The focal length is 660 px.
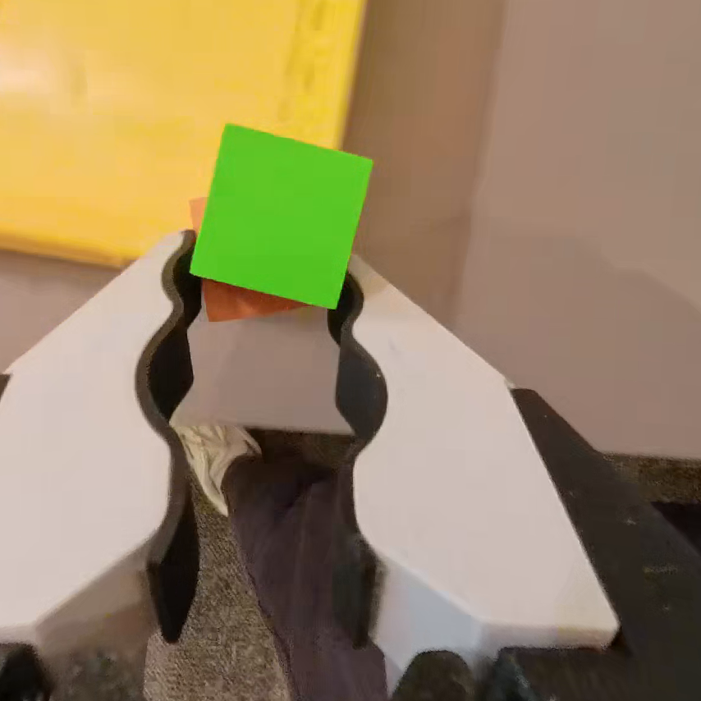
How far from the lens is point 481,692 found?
2.73 inches

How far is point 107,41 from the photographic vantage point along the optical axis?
0.919ft

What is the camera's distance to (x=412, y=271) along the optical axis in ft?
1.028

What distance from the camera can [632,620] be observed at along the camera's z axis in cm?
7.0

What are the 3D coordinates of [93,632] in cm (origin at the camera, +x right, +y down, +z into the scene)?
(-2.6, 2.7, 6.4)

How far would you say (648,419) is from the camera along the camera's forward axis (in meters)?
0.337

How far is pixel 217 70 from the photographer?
0.951 ft

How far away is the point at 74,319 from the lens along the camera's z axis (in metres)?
0.102

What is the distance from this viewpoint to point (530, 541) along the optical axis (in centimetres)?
7.6

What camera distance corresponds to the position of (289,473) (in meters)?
0.867
